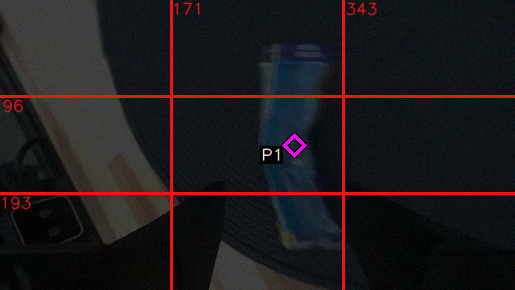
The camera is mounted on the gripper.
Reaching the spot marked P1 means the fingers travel 1.0 cm right, 0.4 cm up and 4.5 cm forward.
